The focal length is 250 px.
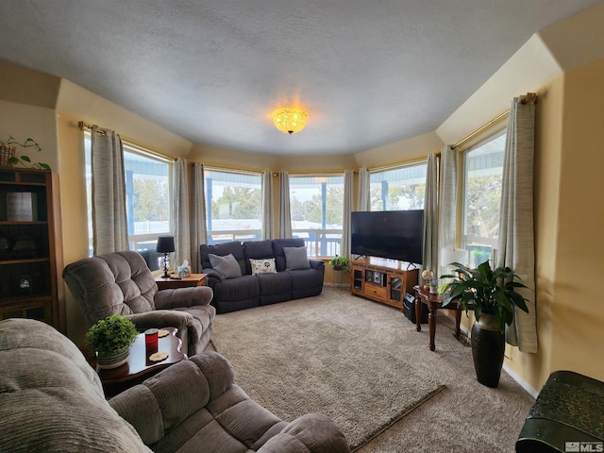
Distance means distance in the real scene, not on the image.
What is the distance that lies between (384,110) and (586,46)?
158cm

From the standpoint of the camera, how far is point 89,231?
2740 millimetres

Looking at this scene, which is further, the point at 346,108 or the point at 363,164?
the point at 363,164

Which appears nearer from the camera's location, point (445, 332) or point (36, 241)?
point (36, 241)

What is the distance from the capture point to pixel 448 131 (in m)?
3.31

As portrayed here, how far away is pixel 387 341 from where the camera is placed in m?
2.88

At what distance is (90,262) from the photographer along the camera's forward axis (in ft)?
7.05

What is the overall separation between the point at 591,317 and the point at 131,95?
4267 millimetres

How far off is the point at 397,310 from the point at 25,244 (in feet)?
14.4

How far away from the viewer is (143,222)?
3.68 meters

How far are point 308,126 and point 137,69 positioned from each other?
2002 millimetres

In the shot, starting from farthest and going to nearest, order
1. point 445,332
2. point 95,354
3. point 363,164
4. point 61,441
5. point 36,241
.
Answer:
point 363,164 > point 445,332 > point 36,241 > point 95,354 > point 61,441

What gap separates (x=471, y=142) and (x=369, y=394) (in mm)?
3086

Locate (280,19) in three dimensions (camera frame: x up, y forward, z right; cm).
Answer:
(128, 155, -13)

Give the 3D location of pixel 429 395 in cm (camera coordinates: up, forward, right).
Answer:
(-133, 198, 101)

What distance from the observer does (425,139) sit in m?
3.78

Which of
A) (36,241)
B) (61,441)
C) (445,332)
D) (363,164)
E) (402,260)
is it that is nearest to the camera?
(61,441)

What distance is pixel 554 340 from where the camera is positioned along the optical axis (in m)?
1.86

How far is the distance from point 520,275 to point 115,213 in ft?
13.4

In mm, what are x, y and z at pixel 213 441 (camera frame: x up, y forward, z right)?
(-945, 1109, -389)

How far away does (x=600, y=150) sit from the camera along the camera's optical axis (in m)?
1.65

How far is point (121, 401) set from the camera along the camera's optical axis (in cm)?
111

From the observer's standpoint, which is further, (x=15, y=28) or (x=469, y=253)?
(x=469, y=253)
